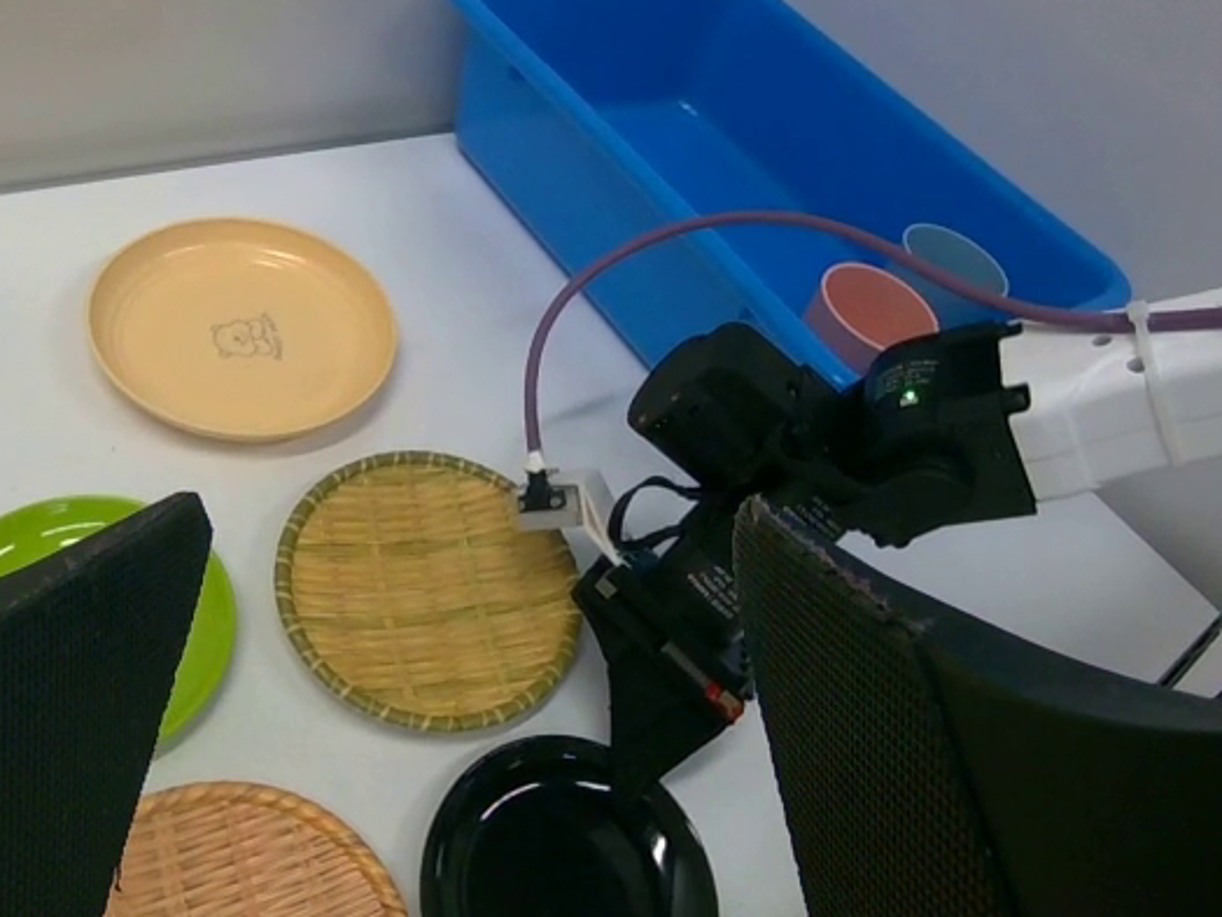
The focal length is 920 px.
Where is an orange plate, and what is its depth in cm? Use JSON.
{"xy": [246, 330], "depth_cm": 62.0}
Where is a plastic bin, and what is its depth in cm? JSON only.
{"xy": [637, 96], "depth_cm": 95.8}
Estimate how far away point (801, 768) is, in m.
0.111
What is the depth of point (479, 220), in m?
0.780
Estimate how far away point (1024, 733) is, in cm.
6.4
